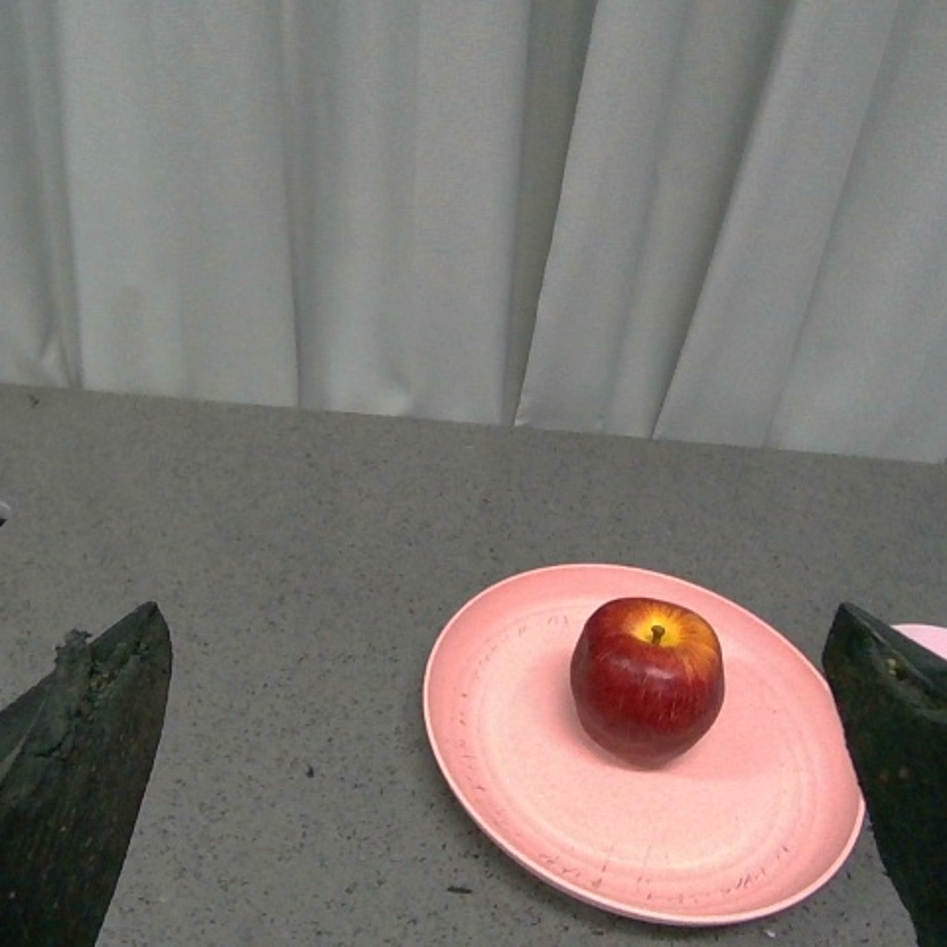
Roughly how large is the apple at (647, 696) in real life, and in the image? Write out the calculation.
Actual size ≈ 8.4 cm
Edge pixels: (647, 598), (647, 766)
Size in pixels = 766 − 598 = 168 px
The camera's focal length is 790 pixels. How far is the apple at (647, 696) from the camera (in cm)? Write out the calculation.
Distance = focal length × actual size ÷ size in pixels = 790 × 8.4 ÷ 168 = 39.5 cm
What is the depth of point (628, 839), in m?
0.379
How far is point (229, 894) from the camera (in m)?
0.353
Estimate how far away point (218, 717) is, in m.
0.435
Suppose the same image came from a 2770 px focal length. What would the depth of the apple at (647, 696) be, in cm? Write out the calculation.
Distance = focal length × actual size ÷ size in pixels = 2770 × 8.4 ÷ 168 = 138.5 cm
